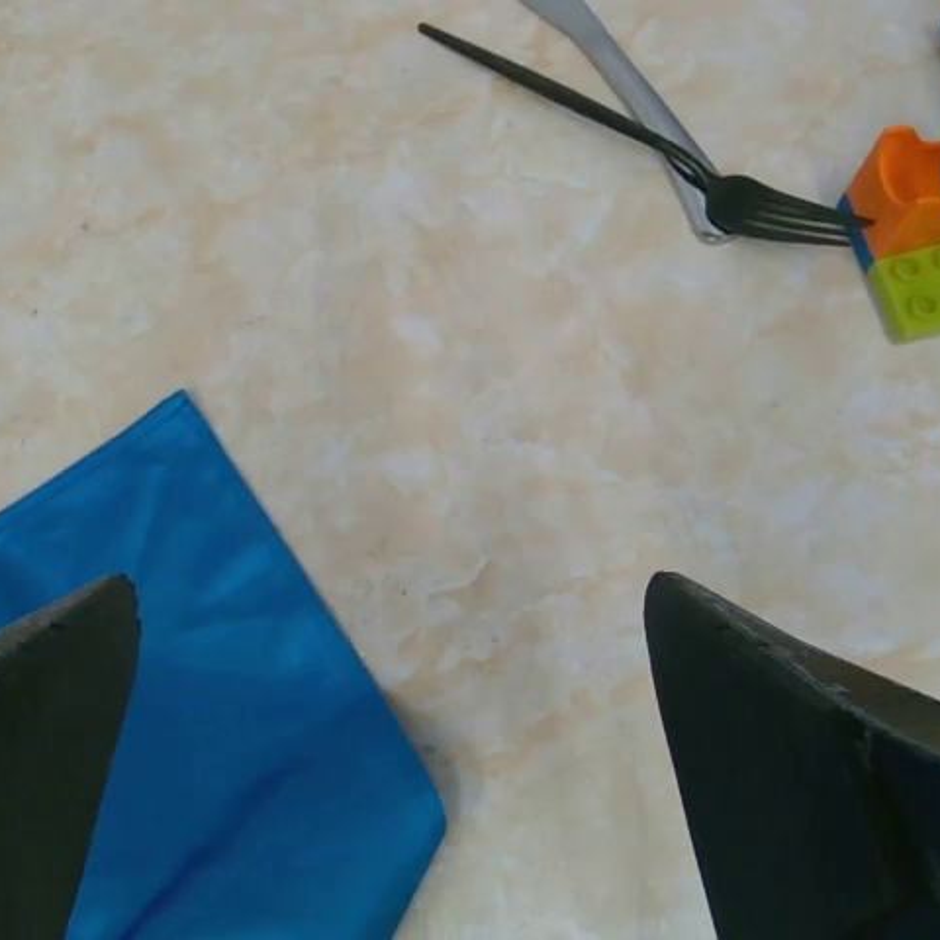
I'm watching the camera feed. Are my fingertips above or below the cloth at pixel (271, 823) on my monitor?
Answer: above
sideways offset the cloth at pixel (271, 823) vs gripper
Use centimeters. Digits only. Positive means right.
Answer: -4.8
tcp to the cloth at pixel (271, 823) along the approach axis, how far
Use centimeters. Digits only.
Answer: 2.1
